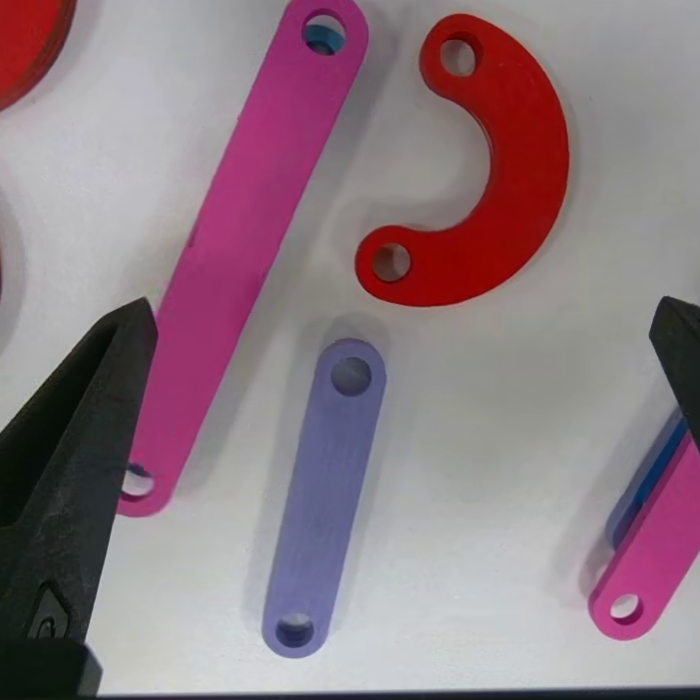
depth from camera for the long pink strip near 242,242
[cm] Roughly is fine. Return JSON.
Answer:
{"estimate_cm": 15}
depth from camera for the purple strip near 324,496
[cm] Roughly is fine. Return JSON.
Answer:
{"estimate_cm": 16}
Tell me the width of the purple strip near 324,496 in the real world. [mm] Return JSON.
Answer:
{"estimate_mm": 18}
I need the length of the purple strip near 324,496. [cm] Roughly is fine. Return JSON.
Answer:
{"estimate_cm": 9}
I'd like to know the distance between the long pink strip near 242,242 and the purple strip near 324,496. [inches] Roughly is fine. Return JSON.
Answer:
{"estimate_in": 3}
